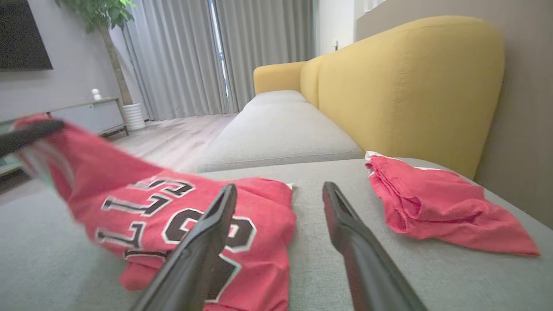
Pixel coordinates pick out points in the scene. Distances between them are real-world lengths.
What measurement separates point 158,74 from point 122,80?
2.262 ft

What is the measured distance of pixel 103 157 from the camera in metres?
0.217

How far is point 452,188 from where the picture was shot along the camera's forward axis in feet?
0.915

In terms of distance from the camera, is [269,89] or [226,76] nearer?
[269,89]

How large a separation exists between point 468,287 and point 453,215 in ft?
0.244

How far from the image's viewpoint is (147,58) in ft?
11.017

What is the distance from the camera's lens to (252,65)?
3379 millimetres

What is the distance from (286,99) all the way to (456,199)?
1.610 meters

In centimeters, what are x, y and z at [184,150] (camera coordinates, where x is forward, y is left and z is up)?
(194.2, 84.6, 20.1)

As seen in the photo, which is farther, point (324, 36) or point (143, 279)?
point (324, 36)

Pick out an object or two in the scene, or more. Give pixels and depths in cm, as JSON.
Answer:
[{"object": "garment", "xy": [151, 203], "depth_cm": 21.6}]

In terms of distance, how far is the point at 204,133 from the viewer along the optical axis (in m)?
2.481

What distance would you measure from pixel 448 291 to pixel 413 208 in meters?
0.087

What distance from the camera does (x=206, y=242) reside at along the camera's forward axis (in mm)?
74

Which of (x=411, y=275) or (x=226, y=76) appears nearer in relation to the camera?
(x=411, y=275)

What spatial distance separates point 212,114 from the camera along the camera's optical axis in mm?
3704

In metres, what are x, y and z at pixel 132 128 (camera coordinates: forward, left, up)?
(2.999, 2.060, 0.622)

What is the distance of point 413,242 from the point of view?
24.4 cm
